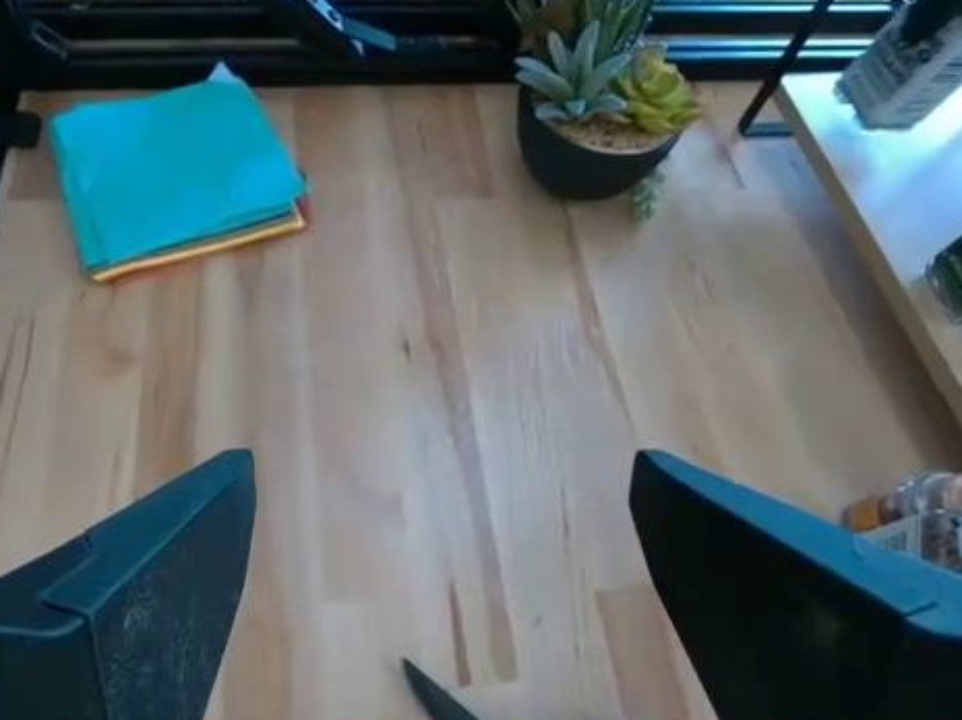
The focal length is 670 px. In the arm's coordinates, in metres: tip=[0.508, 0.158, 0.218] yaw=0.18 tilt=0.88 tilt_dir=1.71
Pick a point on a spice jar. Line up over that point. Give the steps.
Spice jar: at (934, 493)
Going straight down, the gripper lands at: (381, 648)
Offset right in the picture ≈ 0.247 m
Offset up in the picture ≈ 0.059 m
Picture right, in the arm's axes = (cos(yaw), sin(yaw)) = (cos(0.18), sin(0.18)) = (0.984, 0.179)
Picture up, in the arm's axes = (-sin(yaw), cos(yaw)) = (-0.179, 0.984)
Move = offset right · picture right + offset up · picture up = 0.247 · (0.984, 0.179) + 0.059 · (-0.179, 0.984) = (0.232, 0.102) m
Target = tip + move = (0.508, 0.158) + (0.232, 0.102) = (0.740, 0.260) m
Length of the move = √(0.232² + 0.102²) = 0.253 m
Lined up already (within 0.02 m)? 0.253 ≥ 0.02, so no
